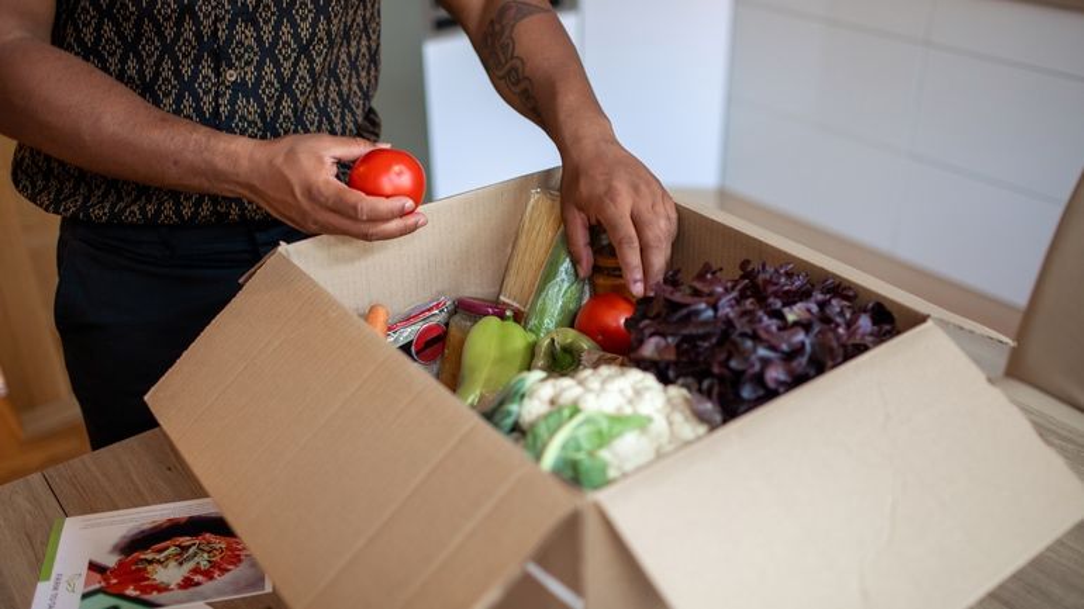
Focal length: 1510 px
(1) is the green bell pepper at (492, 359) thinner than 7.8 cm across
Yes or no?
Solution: Yes.
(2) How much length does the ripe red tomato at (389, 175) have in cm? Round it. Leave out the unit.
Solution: 7
